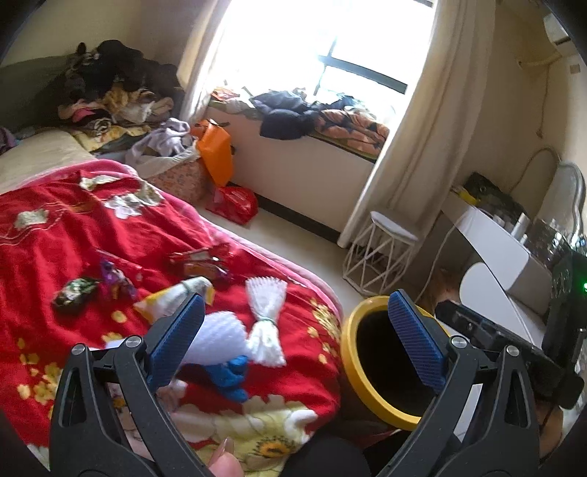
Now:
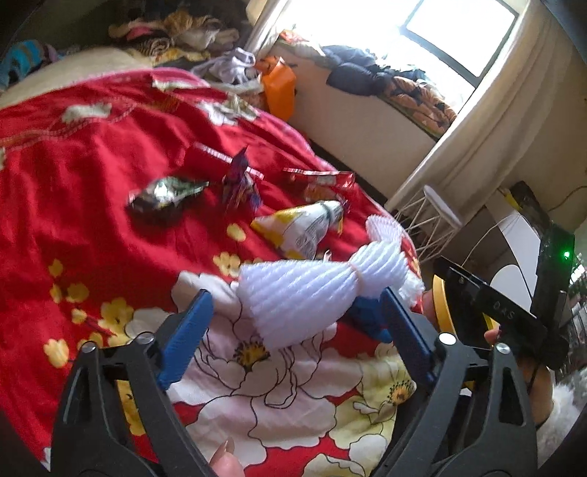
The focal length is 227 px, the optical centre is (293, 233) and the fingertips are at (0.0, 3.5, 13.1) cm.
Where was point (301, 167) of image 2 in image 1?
[183, 246]
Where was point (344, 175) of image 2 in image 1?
[216, 246]
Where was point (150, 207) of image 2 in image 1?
[62, 304]
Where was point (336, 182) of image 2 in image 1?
[209, 256]
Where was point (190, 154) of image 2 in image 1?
[91, 256]
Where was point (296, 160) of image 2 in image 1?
[179, 241]
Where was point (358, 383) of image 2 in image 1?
[212, 435]
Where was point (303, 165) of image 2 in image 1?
[185, 245]
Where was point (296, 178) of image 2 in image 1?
[175, 260]
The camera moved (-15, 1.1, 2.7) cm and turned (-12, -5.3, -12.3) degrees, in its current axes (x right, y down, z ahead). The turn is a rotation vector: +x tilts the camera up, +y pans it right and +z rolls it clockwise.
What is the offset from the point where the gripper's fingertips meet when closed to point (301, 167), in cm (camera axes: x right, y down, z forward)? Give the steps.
In image 1: (183, 246)
Lens distortion: too large to triangulate
Depth by eye ~ 31.7 cm
Right of the camera ~ 1.2 cm
Down from the camera ~ -9.5 cm
Offset = (right, down, depth) - fingertips = (1.2, -9.5, 31.7) - (0.0, 3.5, 13.1) = (1.2, -13.0, 18.6) cm
Is that point where the fingertips would close? no
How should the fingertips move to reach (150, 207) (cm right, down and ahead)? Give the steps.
In image 1: (62, 304)
Lens distortion: too large to triangulate
Depth by eye ~ 15.4 cm
Right of the camera ~ -11.4 cm
Down from the camera ~ -2.1 cm
Offset = (right, down, depth) - fingertips = (-11.4, -2.1, 15.4) - (0.0, 3.5, 13.1) = (-11.4, -5.6, 2.3) cm
Is that point where the fingertips would close? no
